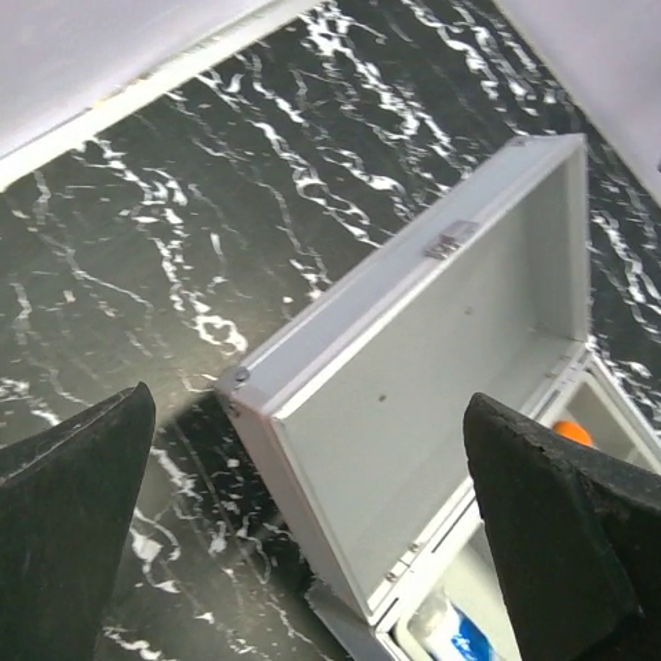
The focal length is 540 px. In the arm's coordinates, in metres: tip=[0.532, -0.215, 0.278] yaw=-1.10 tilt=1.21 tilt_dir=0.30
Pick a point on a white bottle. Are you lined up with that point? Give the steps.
White bottle: pixel (448, 634)
Going straight down, the gripper lands at: (159, 460)
Gap right in the picture: about 0.153 m
Gap up in the picture: about -0.099 m
Picture right, in the arm's axes = (cos(yaw), sin(yaw)) = (cos(-1.10), sin(-1.10)) = (0.454, -0.891)
Picture up, in the arm's axes = (-sin(yaw), cos(yaw)) = (0.891, 0.454)
Move = gap right * picture right + gap up * picture up = 0.153 * (0.454, -0.891) + (-0.099) * (0.891, 0.454) = (-0.019, -0.181) m
Target = tip + move = (0.532, -0.215) + (-0.019, -0.181) = (0.513, -0.396) m
Length of the move = sqrt((-0.019)^2 + (-0.181)^2) = 0.182 m
Lined up (within 0.02 m)? 0.182 >= 0.02, so no
